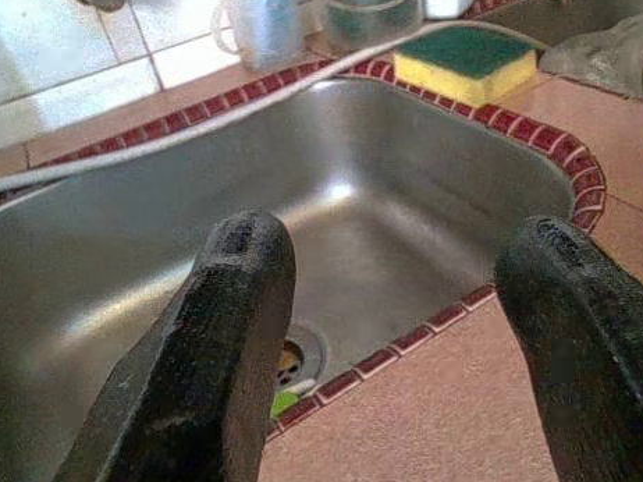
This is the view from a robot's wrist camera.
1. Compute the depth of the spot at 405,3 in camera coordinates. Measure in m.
roughly 0.499m
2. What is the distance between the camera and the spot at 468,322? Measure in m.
roughly 0.252m
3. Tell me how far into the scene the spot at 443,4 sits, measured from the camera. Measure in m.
roughly 0.549m
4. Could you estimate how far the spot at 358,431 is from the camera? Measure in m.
roughly 0.223m
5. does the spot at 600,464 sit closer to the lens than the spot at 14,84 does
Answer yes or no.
yes
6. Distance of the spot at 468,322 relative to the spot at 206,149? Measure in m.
roughly 0.323m
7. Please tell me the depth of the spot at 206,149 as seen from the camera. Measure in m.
roughly 0.502m
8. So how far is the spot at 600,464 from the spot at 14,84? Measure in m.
roughly 0.538m
